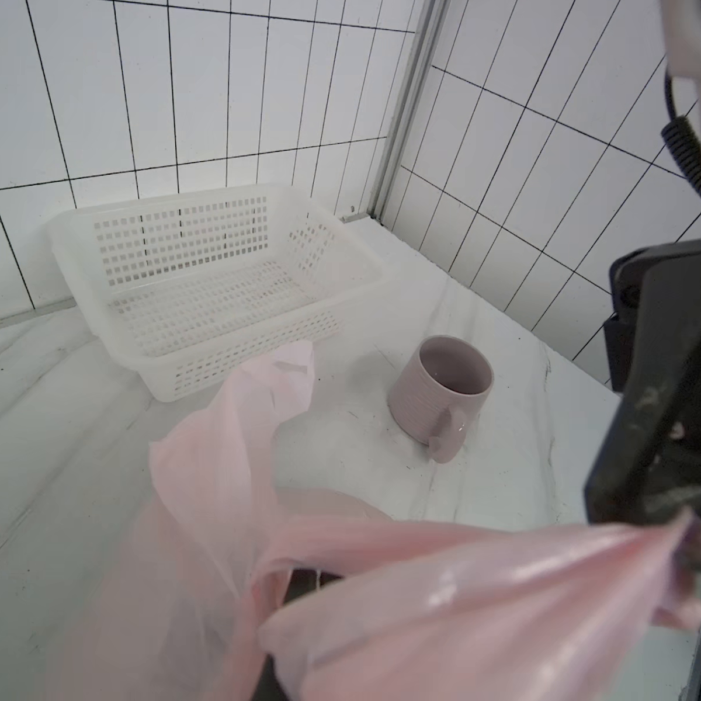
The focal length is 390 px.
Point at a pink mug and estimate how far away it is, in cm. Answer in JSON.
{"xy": [461, 375], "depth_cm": 47.8}
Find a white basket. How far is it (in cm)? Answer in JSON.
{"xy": [212, 276], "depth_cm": 59.7}
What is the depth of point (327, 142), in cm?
69.0
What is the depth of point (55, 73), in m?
0.398
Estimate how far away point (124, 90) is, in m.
0.446
